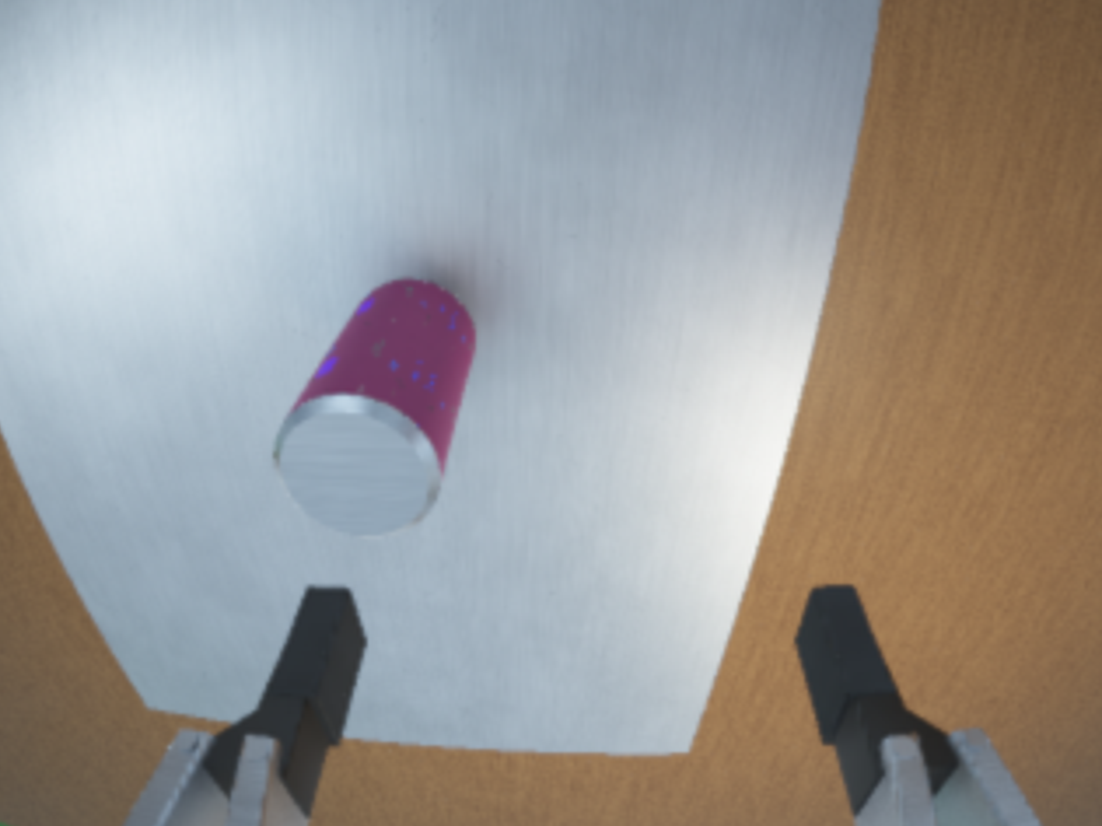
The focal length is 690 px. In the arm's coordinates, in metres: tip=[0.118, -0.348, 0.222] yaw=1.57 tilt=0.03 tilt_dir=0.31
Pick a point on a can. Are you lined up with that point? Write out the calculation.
Can: pixel (379, 411)
Going straight down, the gripper lands at: (576, 264)
Offset right in the picture: about -0.069 m
Offset up in the picture: about -0.009 m
Picture right, in the arm's axes = (cos(yaw), sin(yaw)) = (cos(1.57), sin(1.57)) = (0.001, 1.000)
Picture up, in the arm's axes = (-sin(yaw), cos(yaw)) = (-1.000, 0.001)
Move = offset right * picture right + offset up * picture up = -0.069 * (0.001, 1.000) + (-0.009) * (-1.000, 0.001) = (0.009, -0.069) m
Goal = tip + move = (0.118, -0.348) + (0.009, -0.069) = (0.127, -0.417) m
Length of the move = sqrt(0.009^2 + (-0.069)^2) = 0.070 m
Lined up (within 0.02 m)? 0.070 >= 0.02, so no
